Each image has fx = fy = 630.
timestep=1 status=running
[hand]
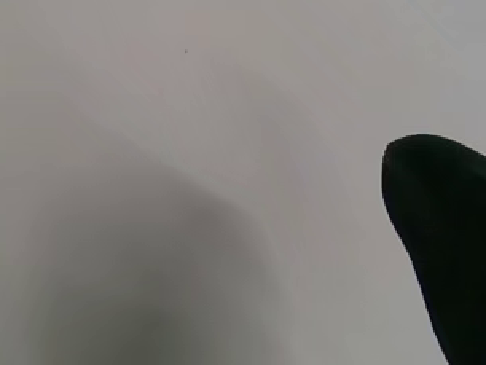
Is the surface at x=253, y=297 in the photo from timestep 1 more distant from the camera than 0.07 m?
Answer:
yes
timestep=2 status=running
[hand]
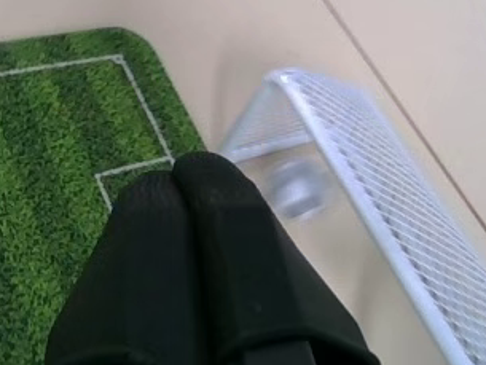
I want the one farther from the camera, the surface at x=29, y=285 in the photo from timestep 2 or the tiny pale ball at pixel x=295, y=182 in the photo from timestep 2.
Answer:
the tiny pale ball at pixel x=295, y=182 in the photo from timestep 2
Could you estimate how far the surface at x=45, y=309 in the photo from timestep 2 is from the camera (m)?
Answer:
0.182 m
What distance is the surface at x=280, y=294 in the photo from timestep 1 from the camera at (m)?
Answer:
0.125 m
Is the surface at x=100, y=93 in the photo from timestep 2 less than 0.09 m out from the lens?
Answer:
no
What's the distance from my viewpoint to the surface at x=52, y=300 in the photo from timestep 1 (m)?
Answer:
0.110 m
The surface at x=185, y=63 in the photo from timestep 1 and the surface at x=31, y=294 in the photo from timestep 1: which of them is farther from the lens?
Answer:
the surface at x=185, y=63 in the photo from timestep 1
